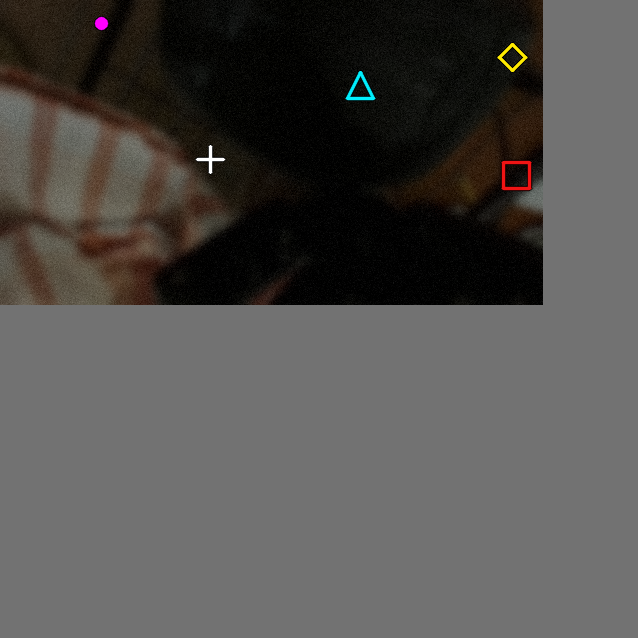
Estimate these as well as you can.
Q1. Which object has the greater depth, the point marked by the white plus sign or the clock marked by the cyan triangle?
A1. point marked by the white plus sign

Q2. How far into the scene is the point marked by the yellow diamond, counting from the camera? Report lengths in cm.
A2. 10.3

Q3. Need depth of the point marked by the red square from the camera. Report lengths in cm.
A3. 19.3

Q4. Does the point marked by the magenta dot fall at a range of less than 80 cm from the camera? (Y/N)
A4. Y

